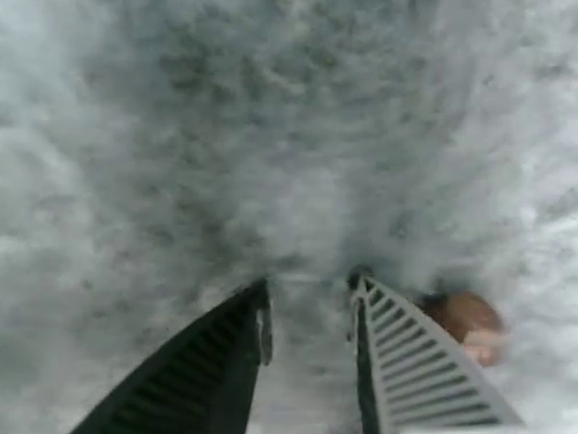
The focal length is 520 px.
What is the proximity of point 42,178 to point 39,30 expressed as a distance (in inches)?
1.13

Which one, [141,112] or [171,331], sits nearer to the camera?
[141,112]

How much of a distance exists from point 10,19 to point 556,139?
0.343 feet

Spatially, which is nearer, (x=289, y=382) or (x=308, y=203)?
(x=308, y=203)

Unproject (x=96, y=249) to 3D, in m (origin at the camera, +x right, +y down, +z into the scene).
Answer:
(-0.042, 0.007, 0.114)

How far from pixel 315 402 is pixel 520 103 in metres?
0.086

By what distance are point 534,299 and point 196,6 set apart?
0.097m

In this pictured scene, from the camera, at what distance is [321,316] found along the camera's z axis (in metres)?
0.122

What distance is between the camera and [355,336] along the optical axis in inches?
4.50

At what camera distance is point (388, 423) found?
0.081 m

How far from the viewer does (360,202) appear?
0.109 m

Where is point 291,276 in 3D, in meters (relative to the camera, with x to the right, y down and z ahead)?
(0.001, 0.013, 0.117)

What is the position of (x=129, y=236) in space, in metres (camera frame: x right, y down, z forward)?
(-0.034, 0.004, 0.112)

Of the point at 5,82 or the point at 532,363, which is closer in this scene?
the point at 5,82

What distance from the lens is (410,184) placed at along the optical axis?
10.7 cm

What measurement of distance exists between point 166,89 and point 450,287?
0.075m

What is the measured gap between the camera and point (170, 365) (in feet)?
0.324

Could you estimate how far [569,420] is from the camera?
0.138m

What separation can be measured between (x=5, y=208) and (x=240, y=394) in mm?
62

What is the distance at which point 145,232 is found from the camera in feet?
0.367

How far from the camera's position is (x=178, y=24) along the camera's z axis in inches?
3.68
